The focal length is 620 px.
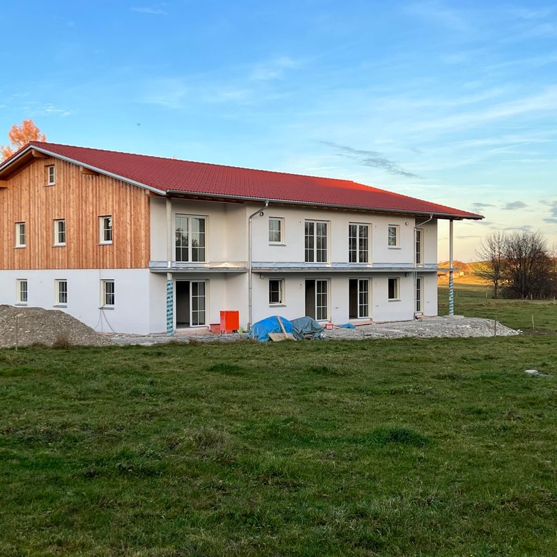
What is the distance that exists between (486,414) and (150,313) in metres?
14.8

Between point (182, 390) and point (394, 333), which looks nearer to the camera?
point (182, 390)

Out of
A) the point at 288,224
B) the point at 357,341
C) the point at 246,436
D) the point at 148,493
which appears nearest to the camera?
the point at 148,493

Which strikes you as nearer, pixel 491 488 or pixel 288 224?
pixel 491 488

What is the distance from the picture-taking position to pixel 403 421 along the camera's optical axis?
30.1 feet

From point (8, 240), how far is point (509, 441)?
25605 mm

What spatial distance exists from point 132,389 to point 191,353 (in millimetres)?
6067

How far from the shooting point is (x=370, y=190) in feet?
115

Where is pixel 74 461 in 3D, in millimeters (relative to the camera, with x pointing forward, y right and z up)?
(6969, -2284, -2053)

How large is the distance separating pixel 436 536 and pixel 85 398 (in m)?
7.29

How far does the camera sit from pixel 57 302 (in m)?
26.0

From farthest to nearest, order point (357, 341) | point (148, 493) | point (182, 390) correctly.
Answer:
point (357, 341)
point (182, 390)
point (148, 493)

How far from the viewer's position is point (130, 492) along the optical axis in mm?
6066

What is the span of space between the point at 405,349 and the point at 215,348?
5.86m

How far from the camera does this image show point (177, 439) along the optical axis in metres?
7.75

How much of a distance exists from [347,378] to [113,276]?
1303 centimetres

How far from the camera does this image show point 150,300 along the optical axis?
22297 millimetres

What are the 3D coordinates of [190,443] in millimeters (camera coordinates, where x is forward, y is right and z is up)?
(7586, -1072, -2007)

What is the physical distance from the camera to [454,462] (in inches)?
284

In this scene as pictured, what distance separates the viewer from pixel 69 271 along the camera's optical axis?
83.3 ft

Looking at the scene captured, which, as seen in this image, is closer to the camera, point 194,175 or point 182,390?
point 182,390

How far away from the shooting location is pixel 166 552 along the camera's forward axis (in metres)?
4.73

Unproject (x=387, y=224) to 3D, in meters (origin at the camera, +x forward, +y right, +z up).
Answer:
(30.14, 5.29, 2.61)
